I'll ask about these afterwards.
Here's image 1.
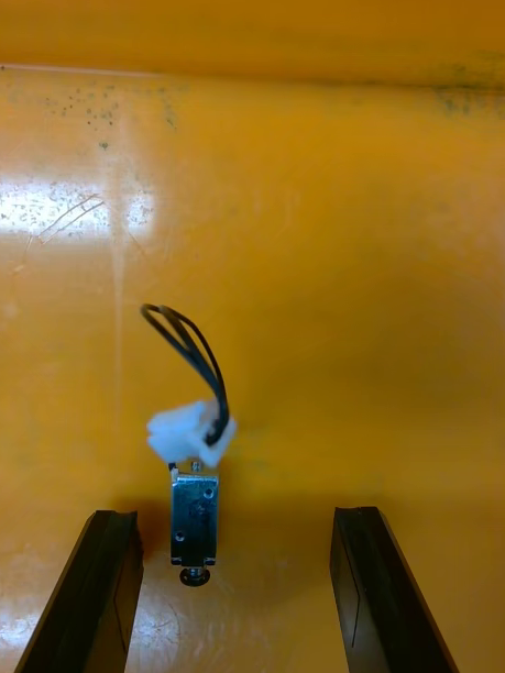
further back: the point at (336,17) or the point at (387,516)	point at (387,516)
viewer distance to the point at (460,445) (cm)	10.7
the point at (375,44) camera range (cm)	8.1
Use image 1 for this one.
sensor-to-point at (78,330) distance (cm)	9.9
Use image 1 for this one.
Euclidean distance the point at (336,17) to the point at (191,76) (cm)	3.3
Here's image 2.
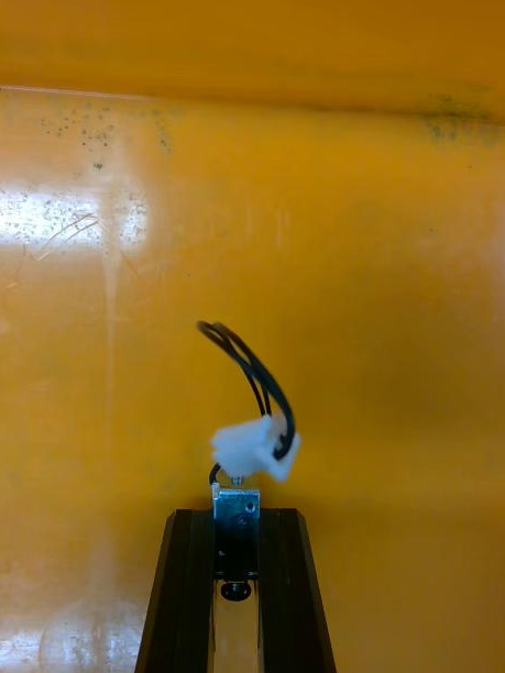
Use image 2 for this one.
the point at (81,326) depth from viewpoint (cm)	9.8
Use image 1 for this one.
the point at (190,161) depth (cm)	9.4
